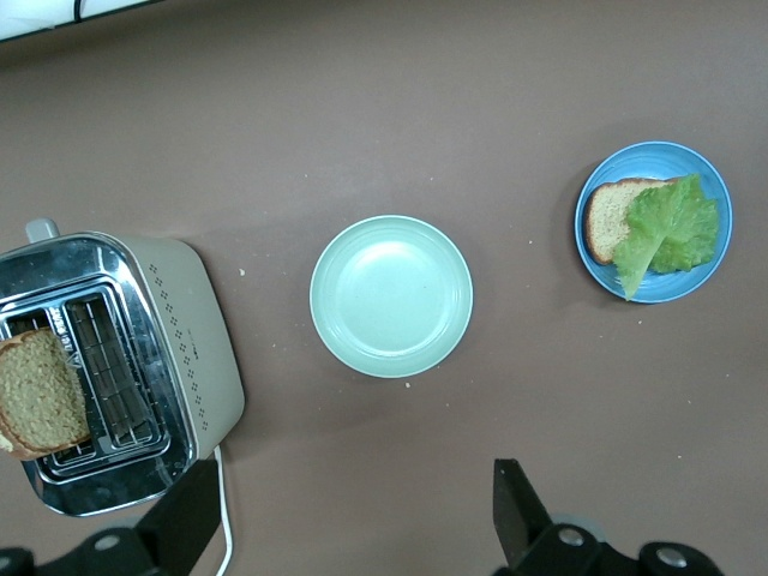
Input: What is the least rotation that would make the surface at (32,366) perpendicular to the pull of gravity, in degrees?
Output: 75 degrees
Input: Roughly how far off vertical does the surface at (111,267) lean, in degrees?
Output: 79 degrees
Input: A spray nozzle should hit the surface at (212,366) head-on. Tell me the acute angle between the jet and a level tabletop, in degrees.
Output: 2 degrees
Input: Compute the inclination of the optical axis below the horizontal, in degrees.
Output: 86 degrees
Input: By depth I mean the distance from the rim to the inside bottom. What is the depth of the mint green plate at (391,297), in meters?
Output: 0.015 m
